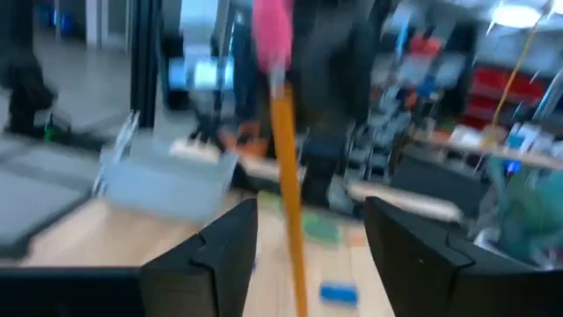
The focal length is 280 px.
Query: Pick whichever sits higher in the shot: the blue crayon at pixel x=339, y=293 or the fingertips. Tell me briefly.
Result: In the shot, the fingertips appear higher than the blue crayon at pixel x=339, y=293.
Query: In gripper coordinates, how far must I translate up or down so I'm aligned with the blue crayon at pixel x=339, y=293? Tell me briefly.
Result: Move the gripper 9.5 in down.
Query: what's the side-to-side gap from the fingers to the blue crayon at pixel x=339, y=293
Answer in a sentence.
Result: Laterally, the blue crayon at pixel x=339, y=293 lies away from the gripper tips by 2.5 in to the right.
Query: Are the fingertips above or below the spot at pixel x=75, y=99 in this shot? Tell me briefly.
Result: In the shot, the fingertips are below the spot at pixel x=75, y=99.
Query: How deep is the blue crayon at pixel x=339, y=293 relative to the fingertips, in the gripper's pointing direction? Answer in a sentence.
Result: To be level with the blue crayon at pixel x=339, y=293, the gripper must still advance 7.6 in.
